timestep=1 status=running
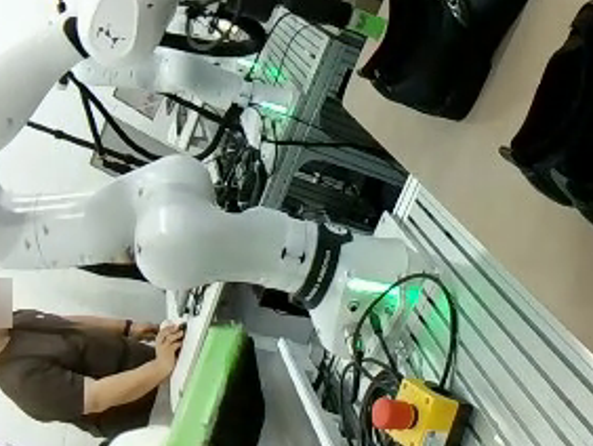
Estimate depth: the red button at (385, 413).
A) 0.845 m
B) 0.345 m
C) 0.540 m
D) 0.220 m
A)
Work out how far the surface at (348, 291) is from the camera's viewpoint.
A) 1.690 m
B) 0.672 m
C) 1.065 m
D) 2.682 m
C)
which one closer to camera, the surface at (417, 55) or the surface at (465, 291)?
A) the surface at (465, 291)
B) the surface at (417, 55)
B)
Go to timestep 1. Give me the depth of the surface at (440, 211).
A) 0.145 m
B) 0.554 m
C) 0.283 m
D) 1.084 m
D)
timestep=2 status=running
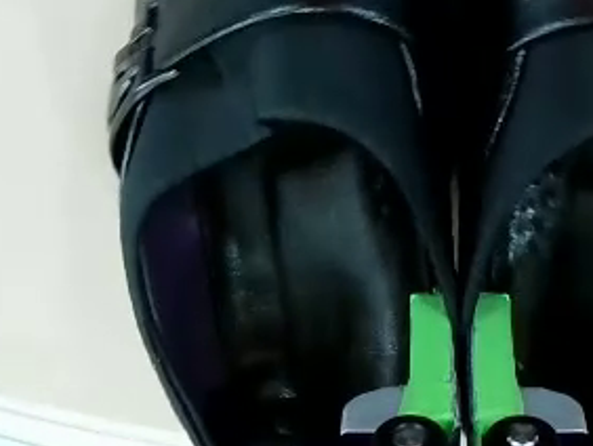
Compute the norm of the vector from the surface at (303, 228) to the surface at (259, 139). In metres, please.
0.021 m
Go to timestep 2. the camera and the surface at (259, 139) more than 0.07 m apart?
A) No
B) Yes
B)
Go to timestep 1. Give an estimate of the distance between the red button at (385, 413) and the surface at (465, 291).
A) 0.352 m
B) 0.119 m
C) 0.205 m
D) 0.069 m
C)
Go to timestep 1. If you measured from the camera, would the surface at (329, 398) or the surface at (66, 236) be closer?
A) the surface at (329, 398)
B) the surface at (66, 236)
B)
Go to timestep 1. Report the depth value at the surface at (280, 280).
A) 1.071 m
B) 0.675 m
A)
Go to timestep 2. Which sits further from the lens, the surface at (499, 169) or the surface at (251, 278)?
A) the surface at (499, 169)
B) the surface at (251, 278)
B)
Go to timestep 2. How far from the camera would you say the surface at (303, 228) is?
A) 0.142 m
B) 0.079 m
A)
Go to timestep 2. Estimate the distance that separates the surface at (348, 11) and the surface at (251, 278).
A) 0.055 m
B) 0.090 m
A)
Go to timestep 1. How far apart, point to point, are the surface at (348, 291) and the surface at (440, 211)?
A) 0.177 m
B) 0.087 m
A)
